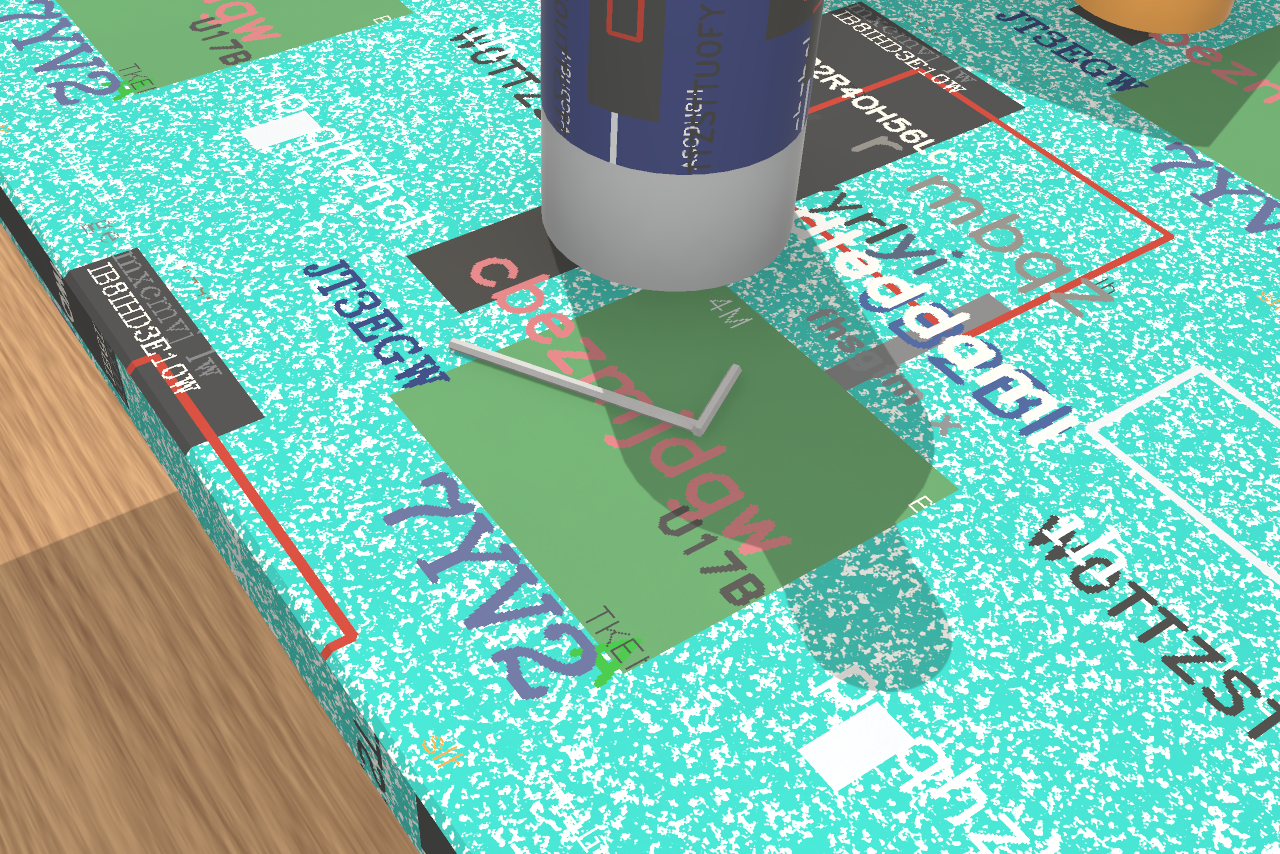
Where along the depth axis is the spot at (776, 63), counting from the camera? 39.0 centimetres
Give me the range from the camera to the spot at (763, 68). 38.8 centimetres
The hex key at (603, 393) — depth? 39.6 centimetres
